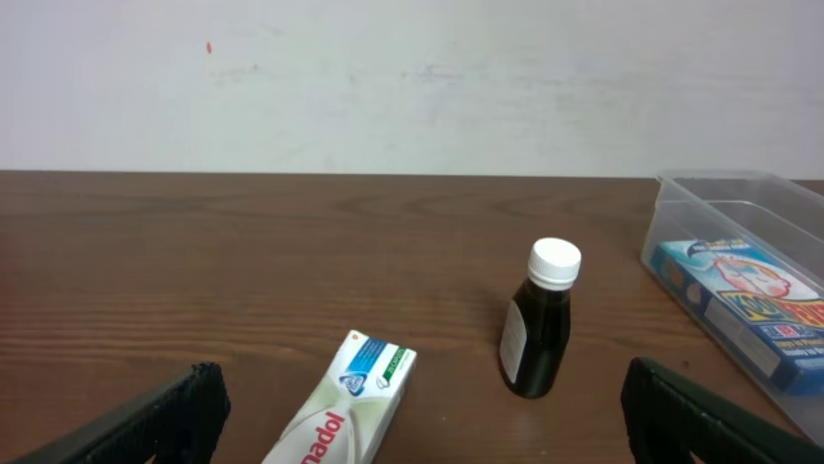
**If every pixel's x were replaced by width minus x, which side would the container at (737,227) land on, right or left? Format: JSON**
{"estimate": "left"}

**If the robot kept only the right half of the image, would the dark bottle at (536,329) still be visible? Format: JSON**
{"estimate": "yes"}

